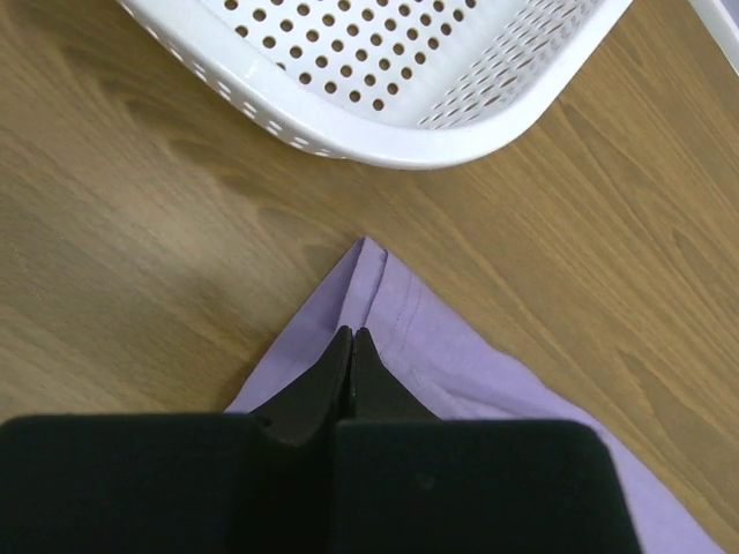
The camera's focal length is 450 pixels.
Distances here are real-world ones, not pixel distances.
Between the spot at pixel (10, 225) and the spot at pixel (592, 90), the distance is 12 inches.
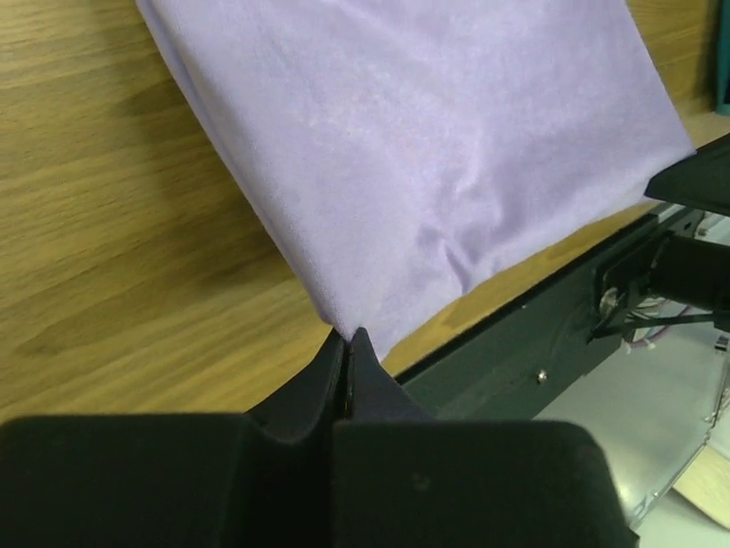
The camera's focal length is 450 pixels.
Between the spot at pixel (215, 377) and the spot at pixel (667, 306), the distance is 18 inches.
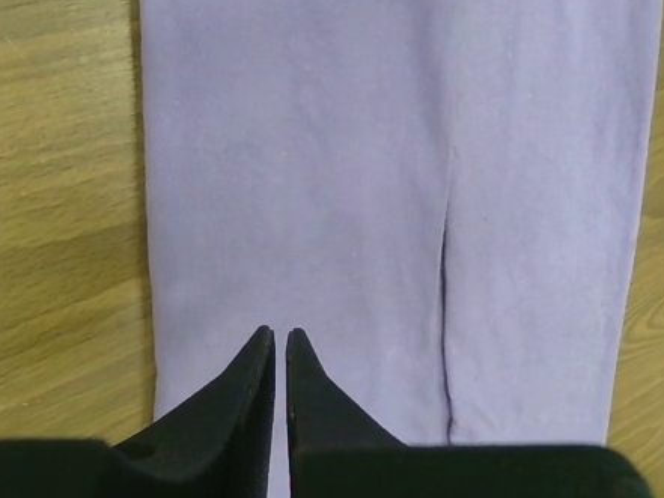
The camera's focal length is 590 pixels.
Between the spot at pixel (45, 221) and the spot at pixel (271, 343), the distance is 3 inches.
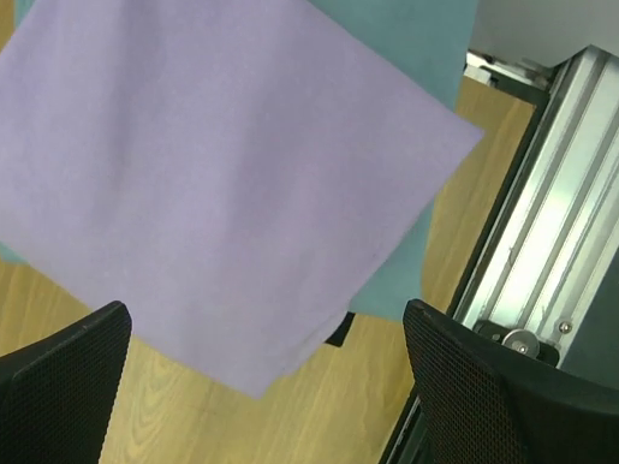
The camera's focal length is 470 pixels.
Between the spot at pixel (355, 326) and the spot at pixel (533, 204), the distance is 7 inches.
